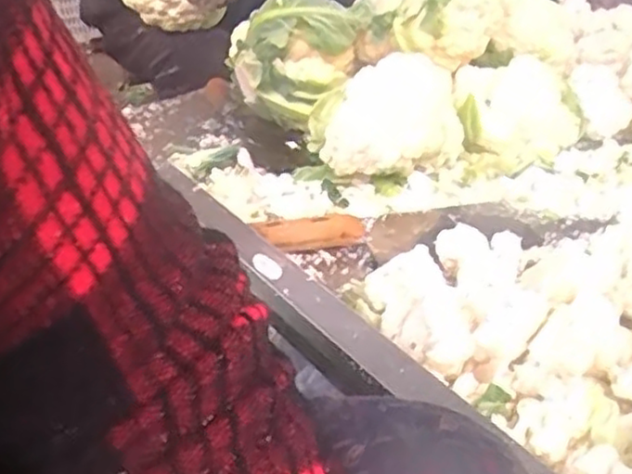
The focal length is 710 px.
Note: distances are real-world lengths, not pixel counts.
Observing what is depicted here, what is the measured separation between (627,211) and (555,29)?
11.43 inches

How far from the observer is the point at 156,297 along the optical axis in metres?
0.259

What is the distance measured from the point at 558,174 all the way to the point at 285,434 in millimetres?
588

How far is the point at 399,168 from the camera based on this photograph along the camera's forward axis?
2.384 ft

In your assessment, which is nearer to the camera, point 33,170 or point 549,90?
point 33,170

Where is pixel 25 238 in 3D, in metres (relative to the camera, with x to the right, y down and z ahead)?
(-0.082, 0.000, 0.205)

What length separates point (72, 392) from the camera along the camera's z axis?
10.20 inches

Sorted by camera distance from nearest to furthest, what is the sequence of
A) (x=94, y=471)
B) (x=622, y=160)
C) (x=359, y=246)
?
(x=94, y=471), (x=359, y=246), (x=622, y=160)

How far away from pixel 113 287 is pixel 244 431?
0.260 feet

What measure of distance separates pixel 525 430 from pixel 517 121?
1.578 feet

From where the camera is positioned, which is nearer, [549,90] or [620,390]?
[620,390]

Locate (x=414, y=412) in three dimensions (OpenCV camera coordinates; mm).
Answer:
(48, 85, 348)

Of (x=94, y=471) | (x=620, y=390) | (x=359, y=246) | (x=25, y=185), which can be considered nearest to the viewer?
(x=25, y=185)

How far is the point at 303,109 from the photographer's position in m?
0.845

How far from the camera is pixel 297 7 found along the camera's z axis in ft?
2.590

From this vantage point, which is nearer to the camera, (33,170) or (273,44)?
(33,170)

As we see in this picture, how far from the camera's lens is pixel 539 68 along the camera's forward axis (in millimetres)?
810

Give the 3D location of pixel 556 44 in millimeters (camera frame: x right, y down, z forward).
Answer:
(305, -245, 881)

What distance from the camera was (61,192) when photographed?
0.213m

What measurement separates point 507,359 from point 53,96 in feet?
1.244

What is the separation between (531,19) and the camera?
88.6 centimetres

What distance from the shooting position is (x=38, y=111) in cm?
20.1

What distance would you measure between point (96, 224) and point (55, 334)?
3.9cm
